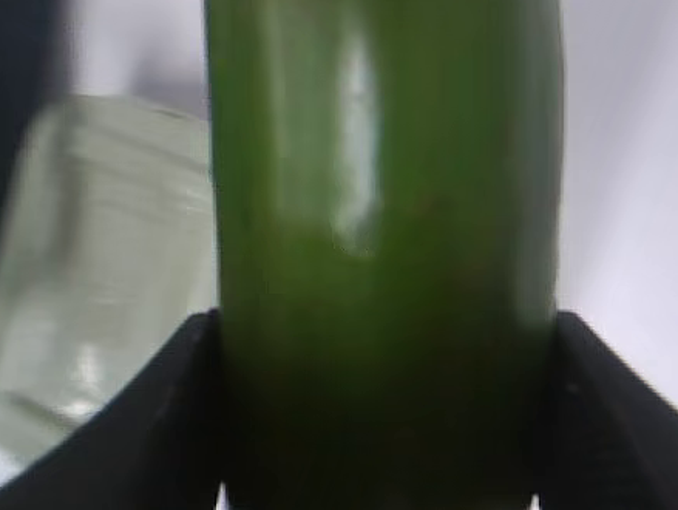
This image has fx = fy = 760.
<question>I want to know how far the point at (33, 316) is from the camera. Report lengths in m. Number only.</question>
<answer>0.337</answer>
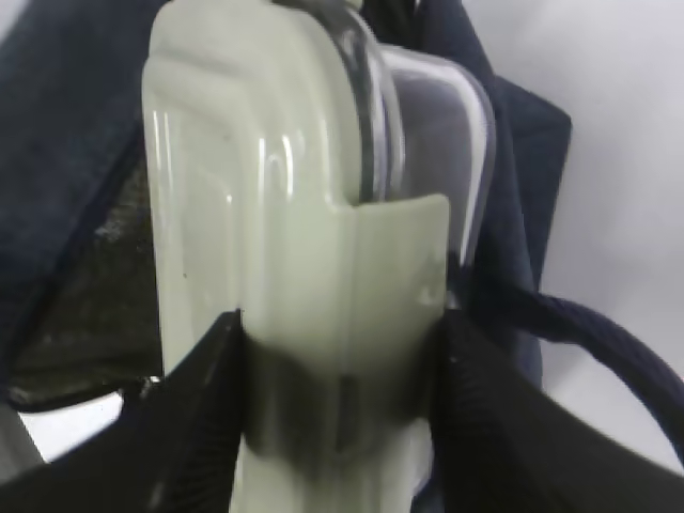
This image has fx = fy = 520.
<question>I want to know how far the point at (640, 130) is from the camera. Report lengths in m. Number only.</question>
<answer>0.242</answer>
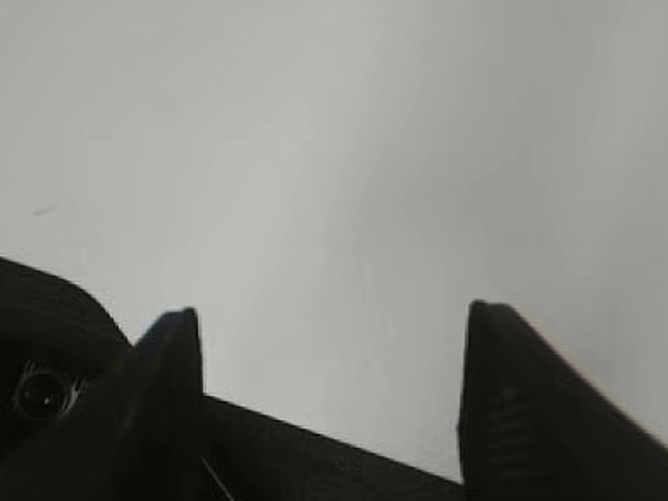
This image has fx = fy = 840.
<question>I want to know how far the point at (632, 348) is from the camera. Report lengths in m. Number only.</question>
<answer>0.345</answer>
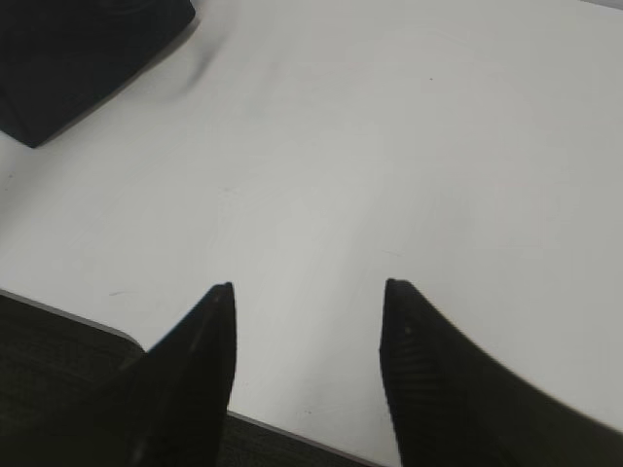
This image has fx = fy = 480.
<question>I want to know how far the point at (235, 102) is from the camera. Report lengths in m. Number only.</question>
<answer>0.484</answer>
